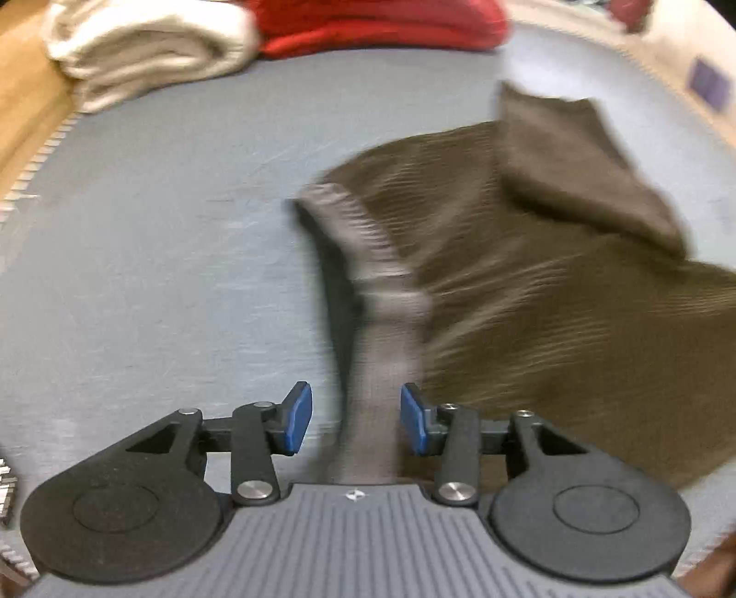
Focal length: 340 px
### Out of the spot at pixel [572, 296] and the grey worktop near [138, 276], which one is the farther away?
The grey worktop near [138, 276].

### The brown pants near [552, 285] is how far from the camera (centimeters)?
Approximately 26.8cm.

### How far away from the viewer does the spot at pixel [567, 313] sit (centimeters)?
Approximately 25.4cm.

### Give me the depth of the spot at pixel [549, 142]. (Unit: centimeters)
Approximately 36.9cm.

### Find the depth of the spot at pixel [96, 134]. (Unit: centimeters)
Approximately 53.3cm.

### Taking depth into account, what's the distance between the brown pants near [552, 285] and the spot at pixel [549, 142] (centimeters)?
Approximately 24.3cm.

